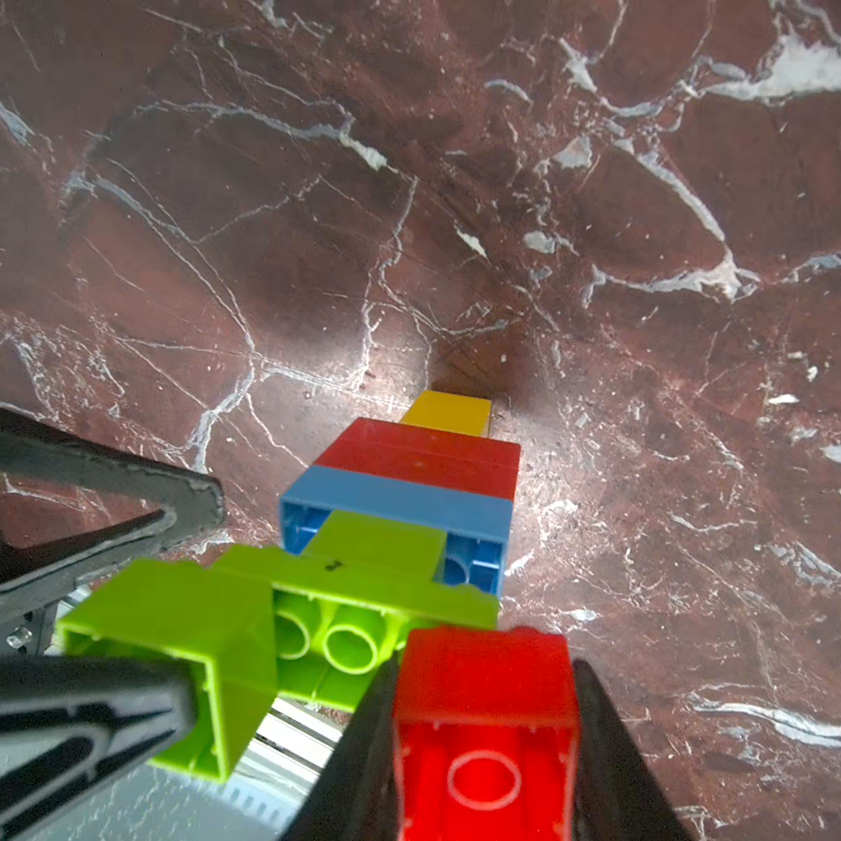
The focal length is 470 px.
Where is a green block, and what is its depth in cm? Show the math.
Position in the image: (191, 614)
Opposite edges: (128, 568), (256, 729)
Size in pixels = √((256 - 128)² + (729 - 568)²) = 206 px
Real size ≈ 4.2 cm
Depth = focal length · real size / size in pixels = 470 · 4.2 / 206 = 9.6 cm
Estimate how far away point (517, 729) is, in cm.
8.0
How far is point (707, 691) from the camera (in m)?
0.259
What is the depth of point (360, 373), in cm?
22.3
